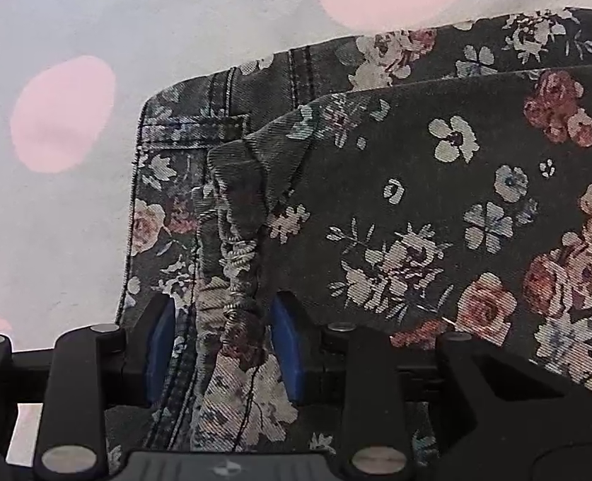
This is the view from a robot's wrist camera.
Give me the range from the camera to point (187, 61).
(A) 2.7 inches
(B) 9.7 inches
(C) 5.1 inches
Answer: (B) 9.7 inches
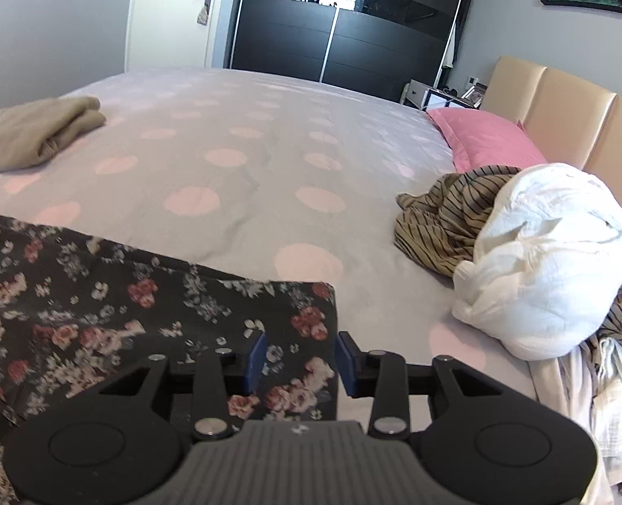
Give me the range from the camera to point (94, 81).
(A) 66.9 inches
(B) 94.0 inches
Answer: (A) 66.9 inches
